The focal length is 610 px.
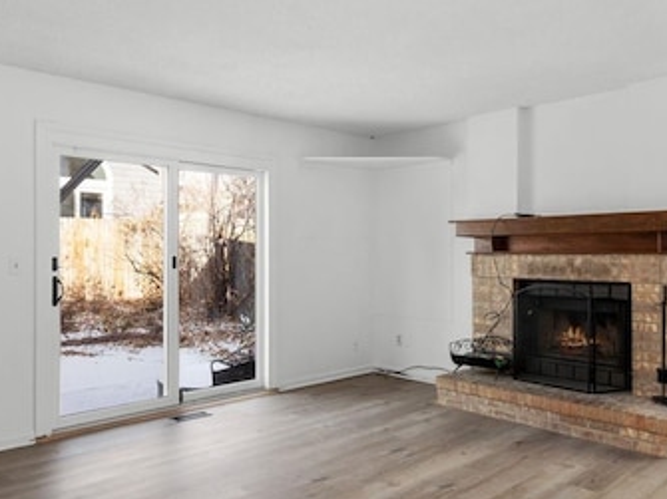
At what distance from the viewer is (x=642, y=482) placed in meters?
3.21

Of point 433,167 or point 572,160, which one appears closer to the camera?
point 572,160

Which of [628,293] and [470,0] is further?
[628,293]

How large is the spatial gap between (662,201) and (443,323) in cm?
226

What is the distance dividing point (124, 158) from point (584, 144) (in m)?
3.53

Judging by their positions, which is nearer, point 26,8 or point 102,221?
point 26,8

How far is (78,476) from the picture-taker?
11.5 ft

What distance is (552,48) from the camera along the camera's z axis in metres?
3.55

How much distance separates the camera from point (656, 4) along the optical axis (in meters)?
2.88

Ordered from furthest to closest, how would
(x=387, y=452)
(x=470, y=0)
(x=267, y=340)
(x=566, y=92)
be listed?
(x=267, y=340) > (x=566, y=92) > (x=387, y=452) > (x=470, y=0)

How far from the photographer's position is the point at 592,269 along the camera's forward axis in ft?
14.7

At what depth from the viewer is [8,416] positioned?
403 centimetres

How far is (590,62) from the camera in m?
3.80

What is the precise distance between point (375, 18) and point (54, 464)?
3.13 meters

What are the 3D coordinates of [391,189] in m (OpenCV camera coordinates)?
(0.60, -0.61, 6.18)

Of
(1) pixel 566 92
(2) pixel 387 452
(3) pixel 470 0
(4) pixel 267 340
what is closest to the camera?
(3) pixel 470 0

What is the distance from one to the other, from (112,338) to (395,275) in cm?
274

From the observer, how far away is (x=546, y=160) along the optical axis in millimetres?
4908

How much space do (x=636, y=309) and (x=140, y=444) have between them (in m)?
3.50

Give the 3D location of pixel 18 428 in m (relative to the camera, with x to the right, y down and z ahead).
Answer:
(-2.02, 1.15, 4.07)

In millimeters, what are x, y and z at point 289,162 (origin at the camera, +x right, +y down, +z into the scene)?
(-388, -807, 5634)

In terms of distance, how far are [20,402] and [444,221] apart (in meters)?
3.70

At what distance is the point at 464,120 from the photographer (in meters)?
5.48
